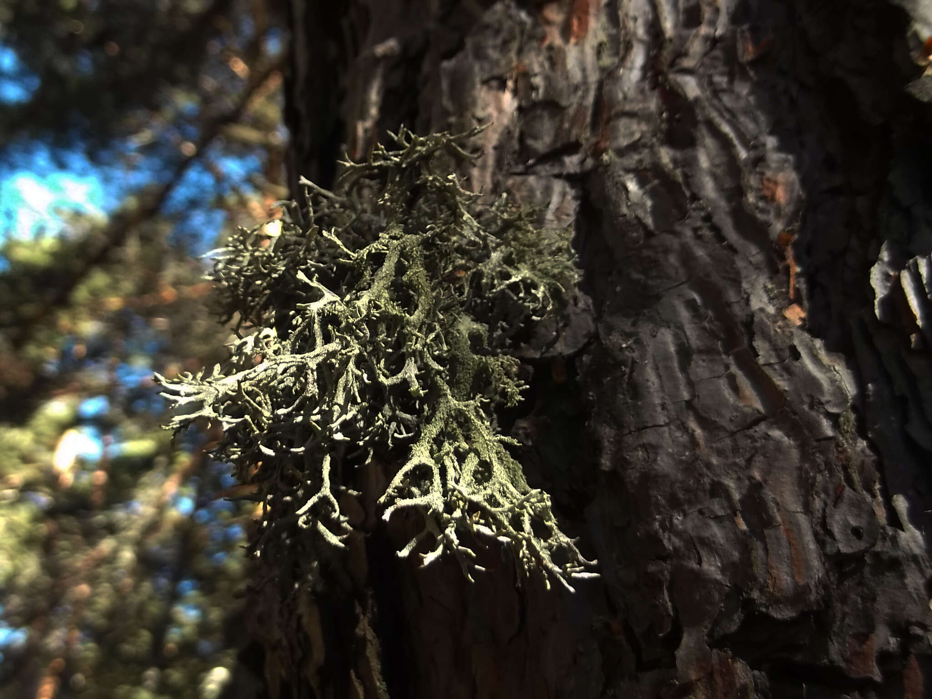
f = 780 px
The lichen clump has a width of 0.072m.
